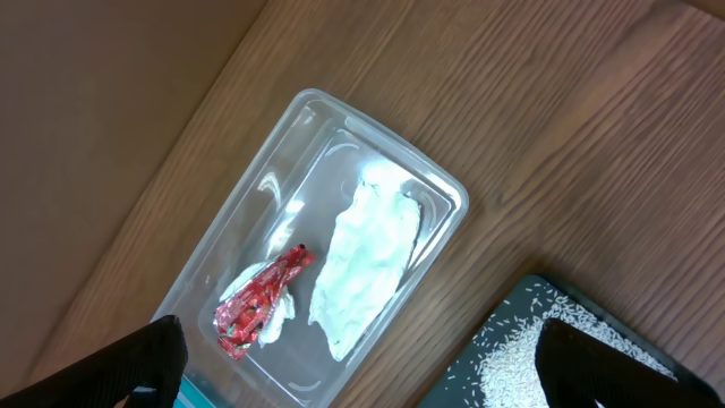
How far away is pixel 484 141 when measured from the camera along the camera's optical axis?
0.391 metres

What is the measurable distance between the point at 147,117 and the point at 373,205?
0.294 m

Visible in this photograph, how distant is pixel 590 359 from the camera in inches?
2.91

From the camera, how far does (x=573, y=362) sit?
0.079 meters

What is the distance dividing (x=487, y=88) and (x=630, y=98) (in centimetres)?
13.4

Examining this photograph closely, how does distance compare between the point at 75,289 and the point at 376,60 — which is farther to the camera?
the point at 75,289

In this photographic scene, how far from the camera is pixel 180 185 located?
49.2cm

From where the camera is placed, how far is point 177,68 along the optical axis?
0.432m

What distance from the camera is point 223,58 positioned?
47.4 centimetres

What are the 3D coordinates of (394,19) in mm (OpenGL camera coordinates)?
(41, 212, -424)

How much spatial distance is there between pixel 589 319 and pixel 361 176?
10.69 inches

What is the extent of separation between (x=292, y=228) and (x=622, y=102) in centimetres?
37.3

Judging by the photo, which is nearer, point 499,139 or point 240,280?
point 499,139

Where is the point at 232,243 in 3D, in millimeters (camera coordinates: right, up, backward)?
(-149, -48, -434)

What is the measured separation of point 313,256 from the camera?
41.3cm

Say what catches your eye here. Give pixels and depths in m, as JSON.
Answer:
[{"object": "wrapper", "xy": [262, 299], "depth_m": 0.402}]

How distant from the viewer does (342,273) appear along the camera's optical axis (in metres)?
0.409

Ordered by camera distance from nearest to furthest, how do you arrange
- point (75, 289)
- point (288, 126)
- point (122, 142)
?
1. point (288, 126)
2. point (122, 142)
3. point (75, 289)
